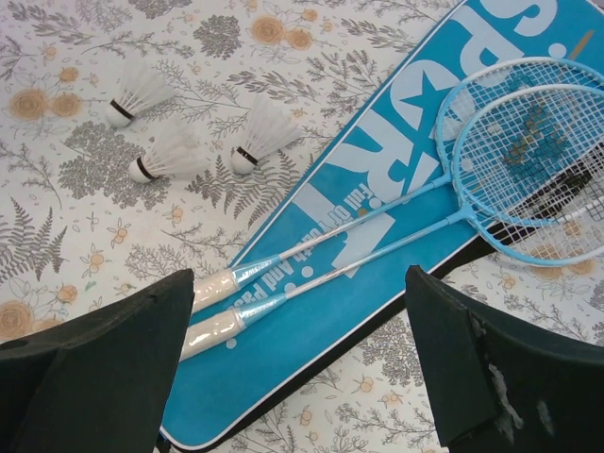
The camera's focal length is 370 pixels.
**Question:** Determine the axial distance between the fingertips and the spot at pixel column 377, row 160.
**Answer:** 245 mm

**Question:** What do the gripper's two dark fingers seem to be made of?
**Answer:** They seem to be made of black plastic.

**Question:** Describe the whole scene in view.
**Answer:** Two light blue badminton rackets with pale handles lie across a blue bag with large white lettering, on a pale surface with a floral and fern print. Three white shuttlecocks sit on the upper left side. Two black gripper fingers reach in from the bottom corners.

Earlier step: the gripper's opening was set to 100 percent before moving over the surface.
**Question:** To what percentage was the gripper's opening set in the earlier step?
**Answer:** The gripper's opening was set to 100 percent.

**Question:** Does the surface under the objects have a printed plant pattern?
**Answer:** Yes, it is printed with ferns, leaves and flowers.

